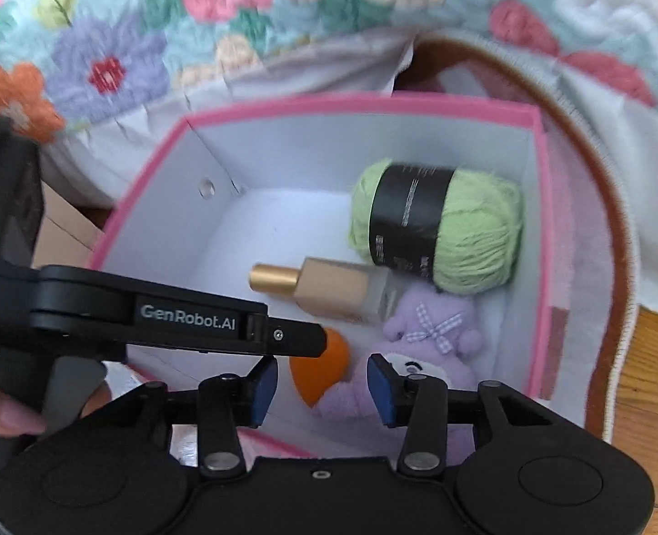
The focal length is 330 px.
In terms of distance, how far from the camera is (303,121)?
23.4 centimetres

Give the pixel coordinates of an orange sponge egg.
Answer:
(325, 372)

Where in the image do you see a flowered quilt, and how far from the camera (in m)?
[188,31], 0.253 m

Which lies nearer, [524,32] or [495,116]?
[524,32]

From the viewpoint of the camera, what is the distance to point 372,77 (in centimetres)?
26.7

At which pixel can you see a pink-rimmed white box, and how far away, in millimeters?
[416,108], 191 millimeters

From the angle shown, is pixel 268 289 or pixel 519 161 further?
pixel 268 289

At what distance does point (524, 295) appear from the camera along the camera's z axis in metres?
0.154

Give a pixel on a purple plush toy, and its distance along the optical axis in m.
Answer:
(434, 335), 0.192 m

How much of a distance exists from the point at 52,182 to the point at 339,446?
1.818 feet

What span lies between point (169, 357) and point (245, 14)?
0.315 meters

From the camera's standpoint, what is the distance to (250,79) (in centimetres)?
28.7

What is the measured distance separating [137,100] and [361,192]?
280 mm

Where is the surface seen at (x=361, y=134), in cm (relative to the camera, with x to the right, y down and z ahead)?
(2.3, -9.5, 22.9)

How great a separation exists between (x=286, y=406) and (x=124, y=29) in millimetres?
389

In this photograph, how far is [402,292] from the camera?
22.1 cm

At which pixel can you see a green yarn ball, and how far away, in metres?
[475,231], 0.178 metres

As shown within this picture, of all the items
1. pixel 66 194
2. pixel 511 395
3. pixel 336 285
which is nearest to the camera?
pixel 511 395

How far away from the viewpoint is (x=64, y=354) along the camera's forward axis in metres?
0.095

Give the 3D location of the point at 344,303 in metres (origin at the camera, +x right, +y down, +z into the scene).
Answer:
(0.010, 0.024, 0.226)

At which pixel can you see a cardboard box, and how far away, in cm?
[66, 240], 34.7 cm

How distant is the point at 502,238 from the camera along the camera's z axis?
0.585 ft

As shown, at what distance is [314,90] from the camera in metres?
0.299
